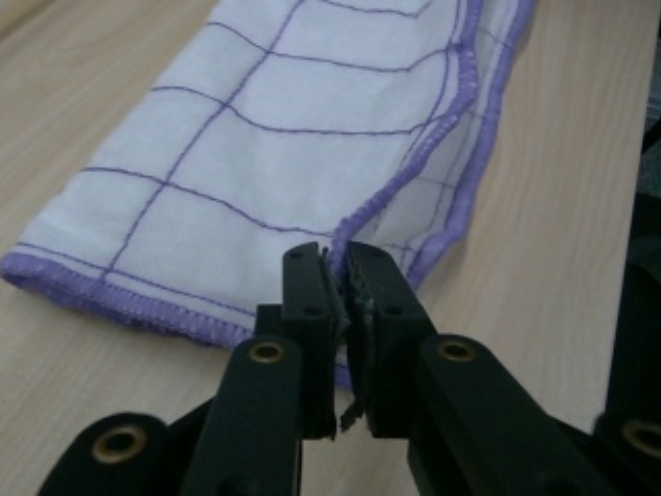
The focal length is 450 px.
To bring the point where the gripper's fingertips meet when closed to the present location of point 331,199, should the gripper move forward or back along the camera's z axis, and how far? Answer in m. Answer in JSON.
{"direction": "forward", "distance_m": 0.050}

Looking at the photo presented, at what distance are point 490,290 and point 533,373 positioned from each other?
1.11 inches

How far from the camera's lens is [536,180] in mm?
177

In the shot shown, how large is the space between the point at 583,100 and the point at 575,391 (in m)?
0.133

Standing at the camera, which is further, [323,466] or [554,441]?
[323,466]

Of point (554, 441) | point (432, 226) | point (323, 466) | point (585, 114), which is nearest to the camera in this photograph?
point (554, 441)

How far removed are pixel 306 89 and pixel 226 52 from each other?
0.045 metres

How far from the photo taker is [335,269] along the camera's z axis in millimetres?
113

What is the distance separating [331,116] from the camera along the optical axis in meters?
0.189

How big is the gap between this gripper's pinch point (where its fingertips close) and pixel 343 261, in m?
0.005

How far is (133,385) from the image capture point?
5.03 inches

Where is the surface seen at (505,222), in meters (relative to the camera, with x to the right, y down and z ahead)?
(0.062, -0.009, 0.166)

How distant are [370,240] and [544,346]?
63mm

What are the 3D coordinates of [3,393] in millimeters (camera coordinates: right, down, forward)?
(-96, 43, 124)

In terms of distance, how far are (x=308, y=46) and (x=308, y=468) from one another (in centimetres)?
18.2

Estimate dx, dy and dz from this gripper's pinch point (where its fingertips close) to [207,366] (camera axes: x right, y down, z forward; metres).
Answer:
(-0.038, 0.028, 0.017)

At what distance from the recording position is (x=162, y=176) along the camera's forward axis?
6.51 inches

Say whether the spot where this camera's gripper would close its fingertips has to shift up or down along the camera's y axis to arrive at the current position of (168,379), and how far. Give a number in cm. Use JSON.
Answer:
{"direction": "down", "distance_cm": 3.1}

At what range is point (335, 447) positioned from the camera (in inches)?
4.77

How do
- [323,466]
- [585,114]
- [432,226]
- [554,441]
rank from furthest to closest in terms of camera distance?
[585,114], [432,226], [323,466], [554,441]

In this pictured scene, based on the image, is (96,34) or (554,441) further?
(96,34)

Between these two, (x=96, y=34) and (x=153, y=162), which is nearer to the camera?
(x=153, y=162)

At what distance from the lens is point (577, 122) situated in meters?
0.195

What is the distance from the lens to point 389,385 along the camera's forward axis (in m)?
0.078

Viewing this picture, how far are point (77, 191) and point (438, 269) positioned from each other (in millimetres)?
131

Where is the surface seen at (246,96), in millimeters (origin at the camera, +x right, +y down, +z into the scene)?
(-37, -67, 194)

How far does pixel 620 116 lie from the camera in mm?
198
